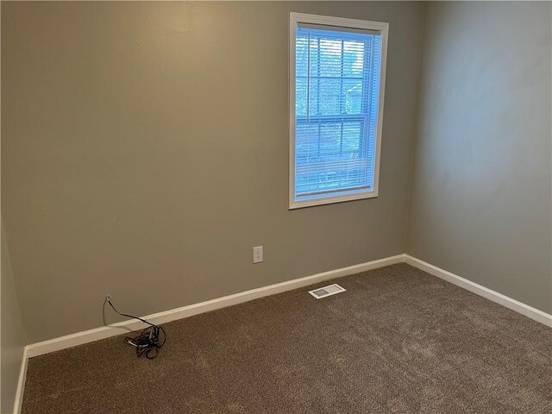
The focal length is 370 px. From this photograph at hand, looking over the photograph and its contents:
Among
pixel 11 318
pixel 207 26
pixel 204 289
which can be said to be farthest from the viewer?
pixel 204 289

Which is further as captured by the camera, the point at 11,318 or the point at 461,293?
the point at 461,293

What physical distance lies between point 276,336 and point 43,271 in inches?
53.7

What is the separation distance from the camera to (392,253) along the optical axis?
10.7ft

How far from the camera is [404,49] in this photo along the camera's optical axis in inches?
111

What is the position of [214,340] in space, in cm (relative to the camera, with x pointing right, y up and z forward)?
(-37, -79, 220)

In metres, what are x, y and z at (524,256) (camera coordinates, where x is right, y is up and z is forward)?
(1.62, -0.32, 2.39)

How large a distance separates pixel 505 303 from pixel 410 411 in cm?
133

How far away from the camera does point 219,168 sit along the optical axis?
7.70 feet

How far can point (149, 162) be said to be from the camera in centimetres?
215

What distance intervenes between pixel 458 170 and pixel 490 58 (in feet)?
2.54

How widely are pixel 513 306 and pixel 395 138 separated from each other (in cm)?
146

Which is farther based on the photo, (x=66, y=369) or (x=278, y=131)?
(x=278, y=131)

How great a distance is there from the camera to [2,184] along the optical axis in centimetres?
184

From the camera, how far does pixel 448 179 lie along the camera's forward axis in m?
2.83

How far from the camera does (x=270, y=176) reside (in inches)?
99.6

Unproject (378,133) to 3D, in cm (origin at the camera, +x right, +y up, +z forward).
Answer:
(79, 57, 286)

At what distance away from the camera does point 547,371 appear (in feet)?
6.22

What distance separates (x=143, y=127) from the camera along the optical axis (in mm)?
2090

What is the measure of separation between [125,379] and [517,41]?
9.69ft

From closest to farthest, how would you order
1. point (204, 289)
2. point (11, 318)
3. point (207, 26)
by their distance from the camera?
point (11, 318) < point (207, 26) < point (204, 289)

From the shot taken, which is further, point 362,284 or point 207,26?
point 362,284

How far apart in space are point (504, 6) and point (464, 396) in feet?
7.44
